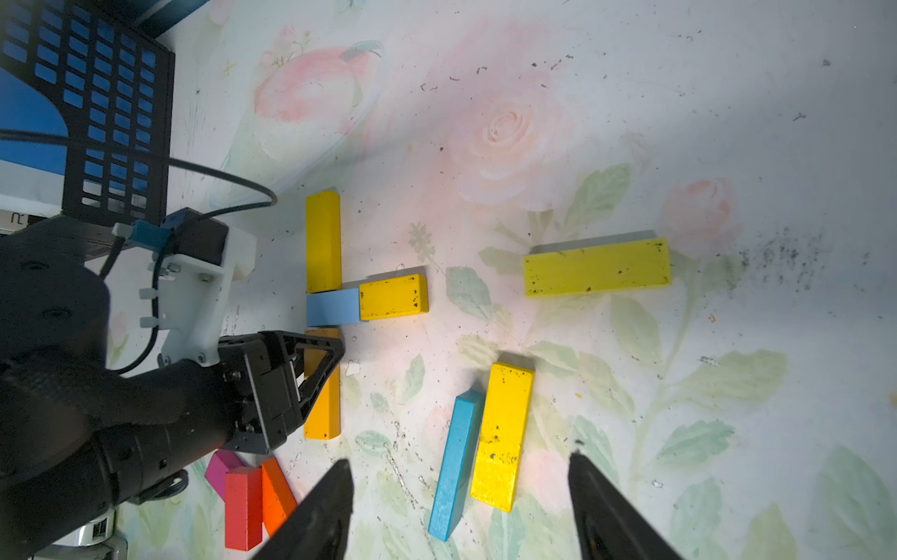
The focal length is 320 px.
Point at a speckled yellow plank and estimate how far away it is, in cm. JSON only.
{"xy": [390, 298], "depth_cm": 26.2}
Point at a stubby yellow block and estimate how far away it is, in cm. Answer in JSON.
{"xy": [509, 391], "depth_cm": 22.1}
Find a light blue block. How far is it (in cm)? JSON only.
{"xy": [331, 308], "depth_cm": 28.4}
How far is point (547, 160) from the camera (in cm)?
24.2
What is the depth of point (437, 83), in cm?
28.6
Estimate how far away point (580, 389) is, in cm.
21.8
